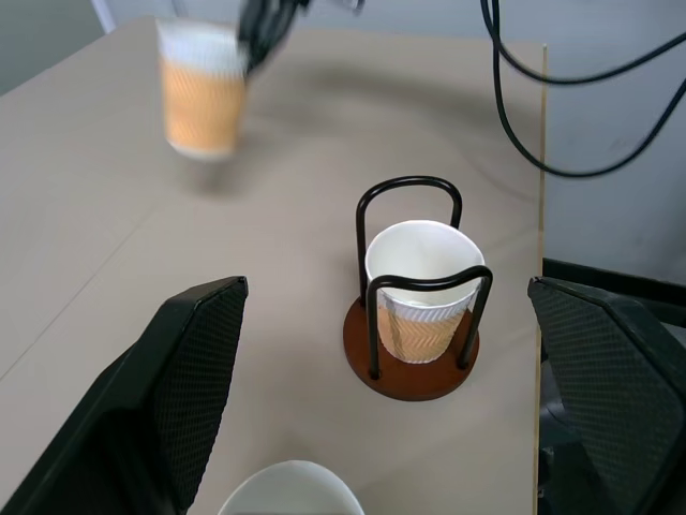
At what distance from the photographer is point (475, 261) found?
0.245 meters

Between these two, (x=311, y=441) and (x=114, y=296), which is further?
(x=114, y=296)

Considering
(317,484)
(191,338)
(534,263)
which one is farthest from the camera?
(534,263)

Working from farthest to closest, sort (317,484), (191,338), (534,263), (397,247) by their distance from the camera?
(534,263)
(397,247)
(317,484)
(191,338)

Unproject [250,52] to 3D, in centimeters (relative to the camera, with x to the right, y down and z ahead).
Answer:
(-6.7, -15.3, 30.9)

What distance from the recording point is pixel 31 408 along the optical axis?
316mm

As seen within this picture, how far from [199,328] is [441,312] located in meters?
0.190

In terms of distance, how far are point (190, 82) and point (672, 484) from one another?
352 millimetres

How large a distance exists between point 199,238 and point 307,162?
14.8cm

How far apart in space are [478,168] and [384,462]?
0.311 metres

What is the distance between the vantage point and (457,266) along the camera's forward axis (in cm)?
26.1

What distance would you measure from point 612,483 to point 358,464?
0.226 m

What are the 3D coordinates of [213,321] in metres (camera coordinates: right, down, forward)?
(-0.024, 0.012, 0.081)

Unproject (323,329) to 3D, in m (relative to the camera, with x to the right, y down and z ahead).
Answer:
(-0.015, 0.056, 0.340)

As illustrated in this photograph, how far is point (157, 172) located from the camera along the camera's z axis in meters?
0.488

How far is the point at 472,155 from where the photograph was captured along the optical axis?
18.22 inches

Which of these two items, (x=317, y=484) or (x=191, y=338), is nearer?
(x=191, y=338)

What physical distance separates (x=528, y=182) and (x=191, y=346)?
430 mm

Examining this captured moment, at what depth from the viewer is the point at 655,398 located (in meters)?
0.062

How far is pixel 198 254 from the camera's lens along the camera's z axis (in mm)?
403

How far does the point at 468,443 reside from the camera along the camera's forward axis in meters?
0.278

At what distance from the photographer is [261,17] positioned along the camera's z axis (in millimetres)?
300
